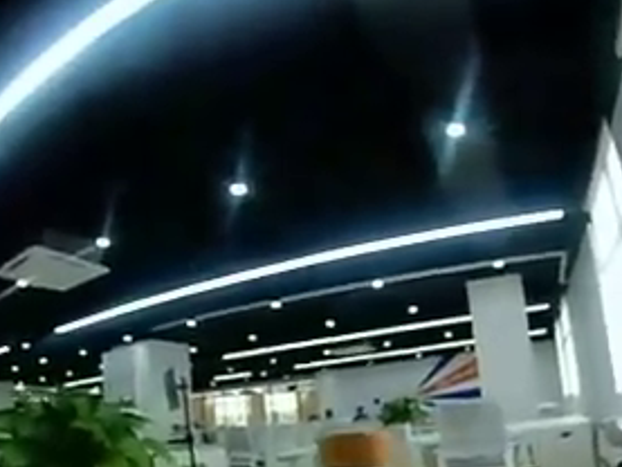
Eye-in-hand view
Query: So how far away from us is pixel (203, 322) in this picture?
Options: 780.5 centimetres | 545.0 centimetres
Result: 545.0 centimetres
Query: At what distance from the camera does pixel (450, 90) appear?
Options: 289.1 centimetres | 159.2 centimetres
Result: 289.1 centimetres
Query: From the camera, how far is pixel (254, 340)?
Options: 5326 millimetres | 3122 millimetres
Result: 5326 millimetres
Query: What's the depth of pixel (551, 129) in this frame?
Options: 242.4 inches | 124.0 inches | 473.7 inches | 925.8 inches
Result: 124.0 inches
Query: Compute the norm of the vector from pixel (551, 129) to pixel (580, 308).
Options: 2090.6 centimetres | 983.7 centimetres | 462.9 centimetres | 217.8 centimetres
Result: 217.8 centimetres
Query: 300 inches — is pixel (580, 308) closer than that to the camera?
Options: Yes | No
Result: Yes
